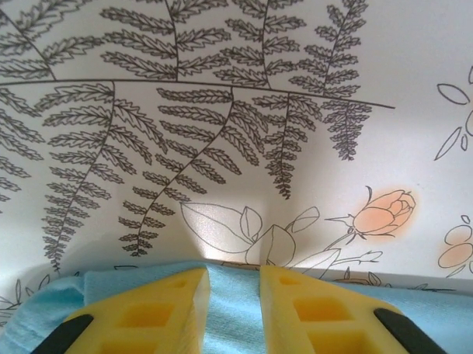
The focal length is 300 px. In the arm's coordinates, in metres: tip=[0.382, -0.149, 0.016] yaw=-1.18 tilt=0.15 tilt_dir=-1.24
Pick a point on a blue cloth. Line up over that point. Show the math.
Blue cloth: at (444, 315)
Where the gripper would land: (232, 278)
Gap right in the picture ≈ 0.079 m
Gap up in the picture ≈ -0.027 m
Picture right, in the arm's axes = (cos(yaw), sin(yaw)) = (cos(-1.18), sin(-1.18)) = (0.381, -0.925)
Picture up, in the arm's axes = (-sin(yaw), cos(yaw)) = (0.925, 0.381)
Move = gap right × picture right + gap up × picture up = 0.079 × (0.381, -0.925) + (-0.027) × (0.925, 0.381) = (0.005, -0.083) m
Target = tip + move = (0.382, -0.149) + (0.005, -0.083) = (0.387, -0.232) m
Distance to move = √(0.005² + (-0.083)²) = 0.083 m
Lined up to begin with (within 0.02 m)? 0.083 ≥ 0.02, so no
